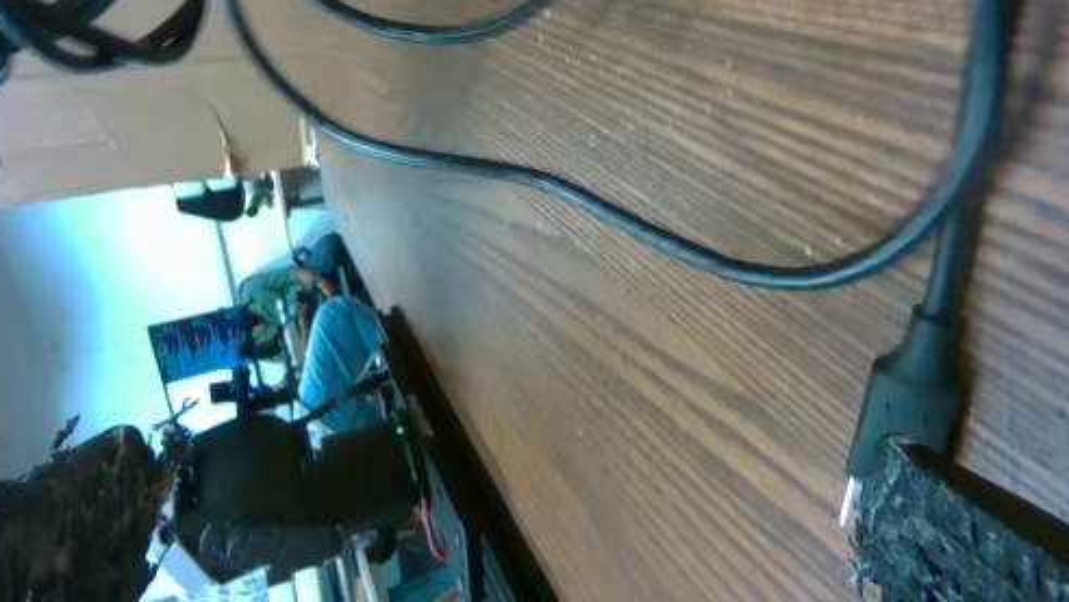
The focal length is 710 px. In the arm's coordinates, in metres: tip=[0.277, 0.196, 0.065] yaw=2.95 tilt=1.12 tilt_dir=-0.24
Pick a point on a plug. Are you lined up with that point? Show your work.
Plug: pixel (913, 394)
Spot straight below the gripper: (910, 333)
Error right in the picture: about 0.004 m
Error up in the picture: about -0.010 m
Picture right, in the arm's axes = (cos(yaw), sin(yaw)) = (cos(2.95), sin(2.95)) = (-0.982, 0.190)
Picture up, in the arm's axes = (-sin(yaw), cos(yaw)) = (-0.190, -0.982)
Move = error right * picture right + error up * picture up = 0.004 * (-0.982, 0.190) + (-0.010) * (-0.190, -0.982) = (-0.002, 0.011) m
New position = tip + move = (0.277, 0.196) + (-0.002, 0.011) = (0.275, 0.207) m
Distance to move = sqrt((-0.002)^2 + 0.011^2) = 0.011 m
Lined up (within 0.02 m)? 0.011 < 0.02, so yes
